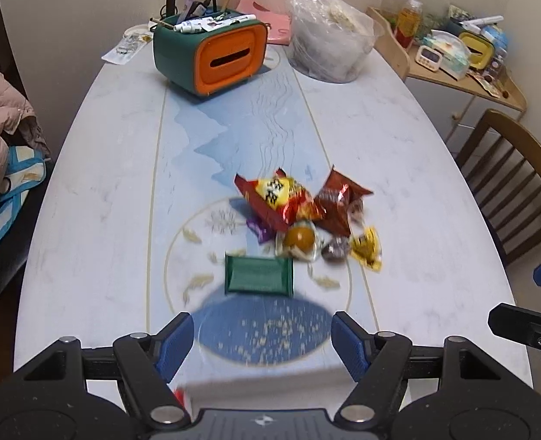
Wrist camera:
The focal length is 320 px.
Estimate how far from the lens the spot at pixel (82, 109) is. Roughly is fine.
Maybe 56 cm.
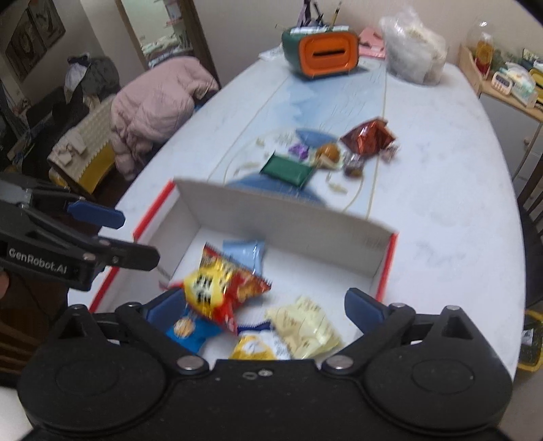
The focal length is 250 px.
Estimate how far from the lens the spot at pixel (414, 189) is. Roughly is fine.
Maybe 37 cm.
